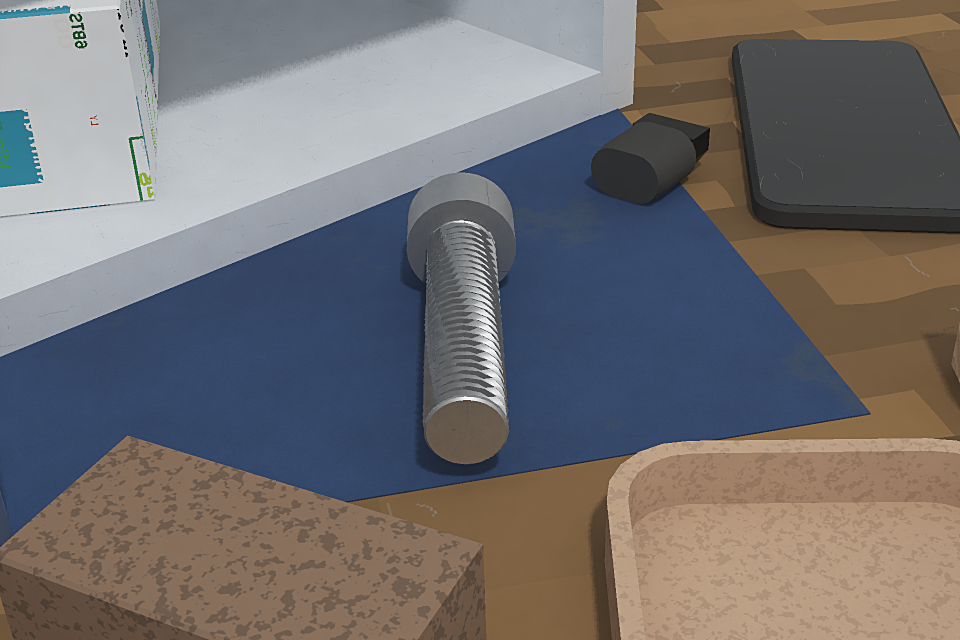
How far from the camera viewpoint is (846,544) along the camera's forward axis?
0.27 metres

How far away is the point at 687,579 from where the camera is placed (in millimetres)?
265

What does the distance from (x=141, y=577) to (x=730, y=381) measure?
0.537ft

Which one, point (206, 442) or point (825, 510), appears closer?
point (825, 510)

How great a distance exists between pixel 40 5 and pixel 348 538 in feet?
0.67

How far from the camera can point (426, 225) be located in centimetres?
35.6

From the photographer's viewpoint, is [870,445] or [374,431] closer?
[870,445]

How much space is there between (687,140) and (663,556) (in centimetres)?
18.5

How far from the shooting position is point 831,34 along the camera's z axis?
543 mm

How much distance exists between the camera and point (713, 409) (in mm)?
319

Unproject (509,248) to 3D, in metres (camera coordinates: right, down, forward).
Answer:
(0.008, -0.020, 0.361)

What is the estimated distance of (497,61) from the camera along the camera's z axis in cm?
48.0

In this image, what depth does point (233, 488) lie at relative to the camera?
248mm

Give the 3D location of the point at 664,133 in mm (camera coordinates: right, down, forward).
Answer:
(60, -61, 417)

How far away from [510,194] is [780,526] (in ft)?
0.58

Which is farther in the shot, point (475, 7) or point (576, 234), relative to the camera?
point (475, 7)

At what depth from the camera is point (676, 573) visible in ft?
0.88
